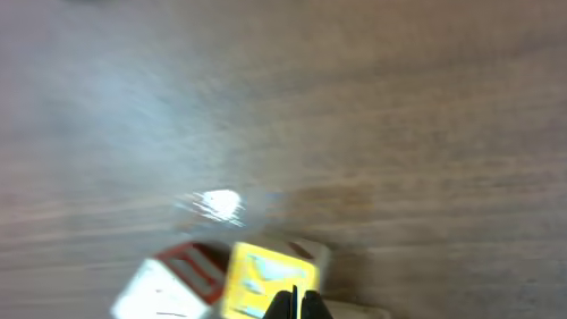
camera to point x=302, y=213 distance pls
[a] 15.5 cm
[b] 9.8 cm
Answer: [a]
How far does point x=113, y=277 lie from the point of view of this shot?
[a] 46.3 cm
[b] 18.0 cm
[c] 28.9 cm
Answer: [b]
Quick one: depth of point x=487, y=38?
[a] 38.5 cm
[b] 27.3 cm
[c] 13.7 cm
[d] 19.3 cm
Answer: [c]
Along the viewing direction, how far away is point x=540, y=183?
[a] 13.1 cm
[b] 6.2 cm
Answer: [a]
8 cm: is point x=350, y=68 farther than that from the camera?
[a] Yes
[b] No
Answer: [a]
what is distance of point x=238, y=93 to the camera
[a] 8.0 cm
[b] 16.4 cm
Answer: [b]
